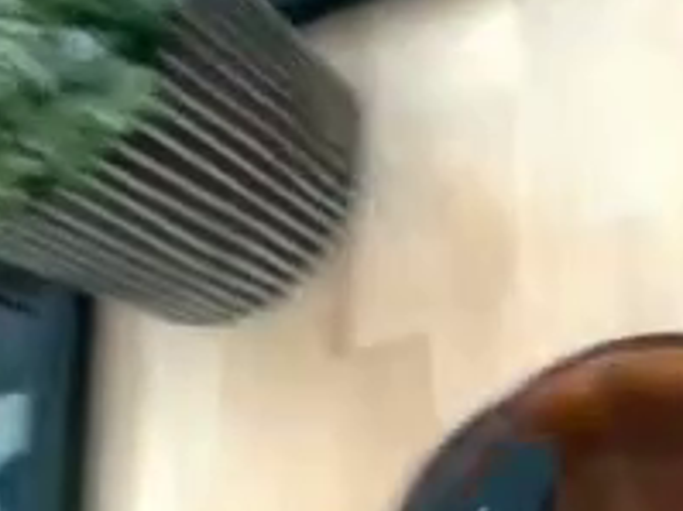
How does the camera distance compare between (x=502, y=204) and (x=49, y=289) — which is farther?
(x=49, y=289)

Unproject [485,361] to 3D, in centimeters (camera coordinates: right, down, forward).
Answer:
(5.0, 3.7, 38.5)

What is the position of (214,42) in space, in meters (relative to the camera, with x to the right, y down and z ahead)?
(-0.038, -0.067, 0.371)

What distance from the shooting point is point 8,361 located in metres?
0.505

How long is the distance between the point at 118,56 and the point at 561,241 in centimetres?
15.5

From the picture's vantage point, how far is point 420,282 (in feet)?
1.348

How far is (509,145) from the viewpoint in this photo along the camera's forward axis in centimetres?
41.1

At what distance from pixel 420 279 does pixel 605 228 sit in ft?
0.240

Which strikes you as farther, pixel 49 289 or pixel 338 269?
pixel 49 289

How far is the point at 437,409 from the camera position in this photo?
0.389 meters

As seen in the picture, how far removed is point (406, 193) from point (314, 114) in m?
0.045

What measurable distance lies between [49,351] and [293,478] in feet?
0.419

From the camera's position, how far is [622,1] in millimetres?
405

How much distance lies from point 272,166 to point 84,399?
0.142 meters

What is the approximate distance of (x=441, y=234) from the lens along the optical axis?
413 mm

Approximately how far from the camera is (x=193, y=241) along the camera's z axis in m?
0.403

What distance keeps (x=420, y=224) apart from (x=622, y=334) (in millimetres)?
95

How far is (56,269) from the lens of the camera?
403 millimetres

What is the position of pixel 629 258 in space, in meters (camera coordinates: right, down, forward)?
(0.097, 0.001, 0.367)

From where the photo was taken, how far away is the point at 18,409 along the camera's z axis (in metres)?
0.483
